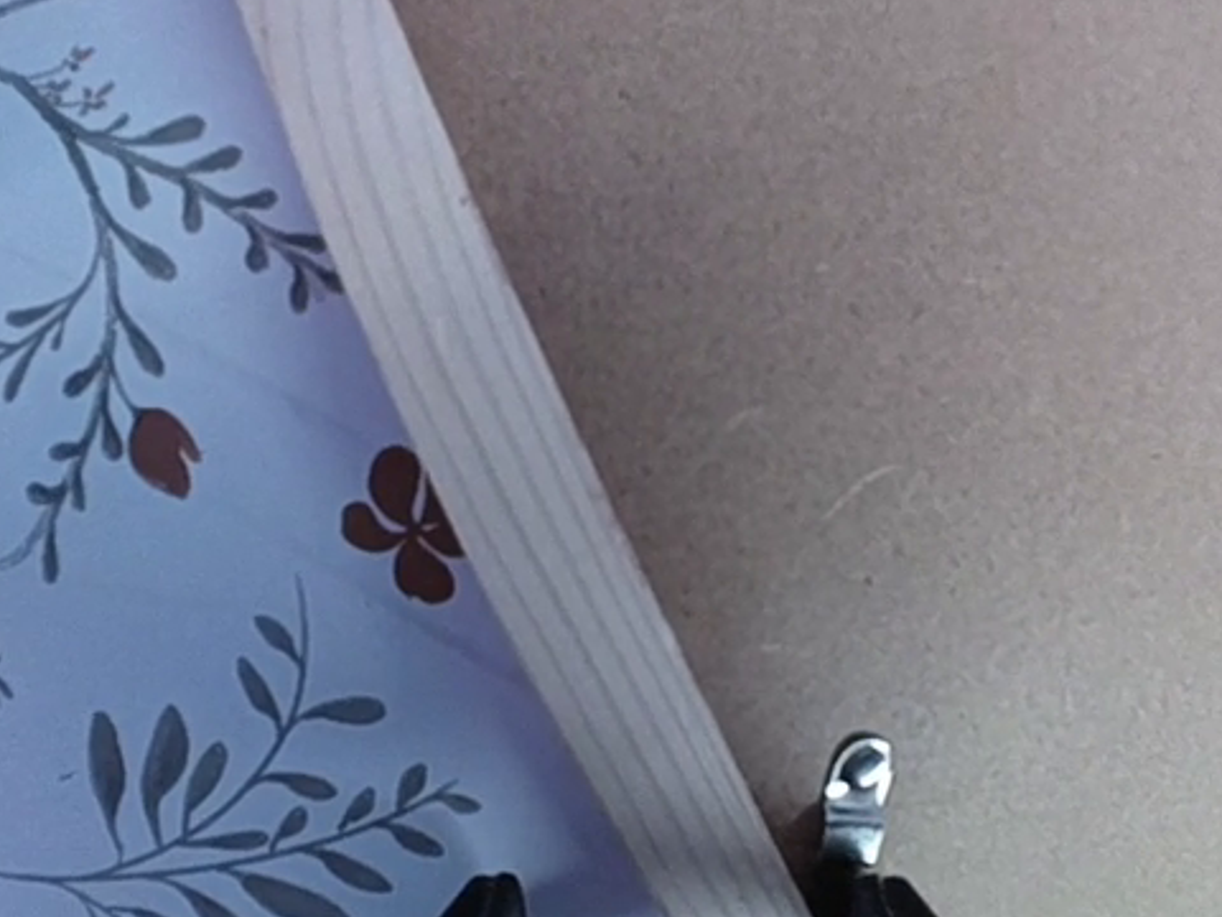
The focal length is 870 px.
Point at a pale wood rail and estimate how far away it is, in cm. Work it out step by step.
Position in the image: (490, 464)
Edge pixels: (454, 522), (588, 460)
Size in the image = √((588 - 454)² + (522 - 460)²) = 148 px
Real size ≈ 1.6 cm
Distance = focal length × real size / size in the image = 870 × 1.6 / 148 = 9.4 cm
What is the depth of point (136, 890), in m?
0.086
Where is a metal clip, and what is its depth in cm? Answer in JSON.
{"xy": [856, 798], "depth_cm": 11.0}
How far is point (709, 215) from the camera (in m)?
0.103
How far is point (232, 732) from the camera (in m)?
0.089
